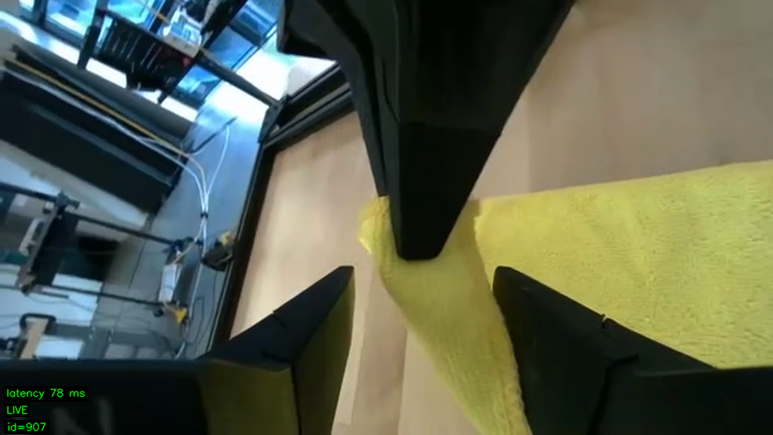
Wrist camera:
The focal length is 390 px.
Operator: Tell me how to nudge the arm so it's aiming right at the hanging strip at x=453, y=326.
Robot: 0.007 metres right, 0.007 metres down.
